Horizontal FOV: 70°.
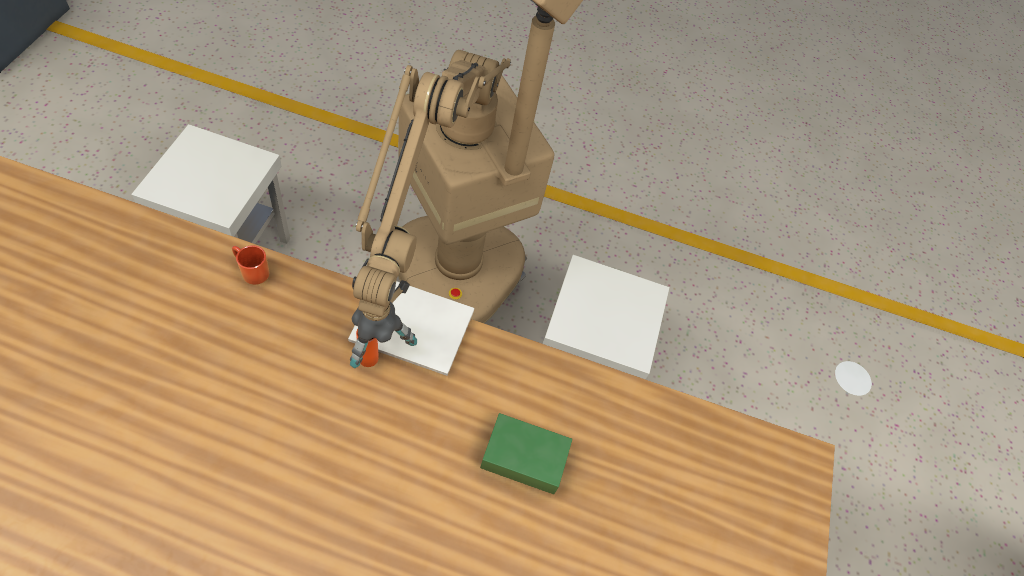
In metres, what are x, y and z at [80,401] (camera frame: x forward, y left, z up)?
(1.630, 0.966, -0.254)

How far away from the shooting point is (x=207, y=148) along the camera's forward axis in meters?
2.471

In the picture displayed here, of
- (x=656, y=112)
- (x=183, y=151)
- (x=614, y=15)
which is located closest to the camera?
(x=183, y=151)

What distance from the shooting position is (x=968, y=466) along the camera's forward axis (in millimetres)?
2759

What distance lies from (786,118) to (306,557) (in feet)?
10.324

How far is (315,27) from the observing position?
3560 mm

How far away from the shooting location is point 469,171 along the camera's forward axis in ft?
6.438

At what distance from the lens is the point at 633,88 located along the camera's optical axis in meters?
3.634

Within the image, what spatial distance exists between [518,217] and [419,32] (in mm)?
1840

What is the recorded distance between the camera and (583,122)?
11.351 feet

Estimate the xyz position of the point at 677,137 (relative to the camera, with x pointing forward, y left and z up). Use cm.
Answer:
(349.1, -79.3, 72.1)

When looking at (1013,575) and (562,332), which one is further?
(1013,575)

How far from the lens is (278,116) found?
322.4 cm

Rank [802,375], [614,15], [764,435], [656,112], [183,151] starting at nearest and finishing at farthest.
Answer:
[764,435] < [183,151] < [802,375] < [656,112] < [614,15]

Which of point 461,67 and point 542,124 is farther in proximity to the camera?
point 542,124

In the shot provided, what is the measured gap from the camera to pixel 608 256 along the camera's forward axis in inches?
120.39

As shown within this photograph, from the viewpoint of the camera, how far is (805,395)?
2.829 m

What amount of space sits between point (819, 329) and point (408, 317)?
192.6 cm

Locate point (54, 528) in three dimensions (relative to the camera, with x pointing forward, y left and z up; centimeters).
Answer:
(148.6, 93.3, -49.1)

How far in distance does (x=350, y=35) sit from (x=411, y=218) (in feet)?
3.774

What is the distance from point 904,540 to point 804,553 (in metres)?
1.185

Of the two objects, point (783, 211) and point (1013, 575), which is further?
point (783, 211)

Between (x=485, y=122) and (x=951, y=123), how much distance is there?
3055 mm
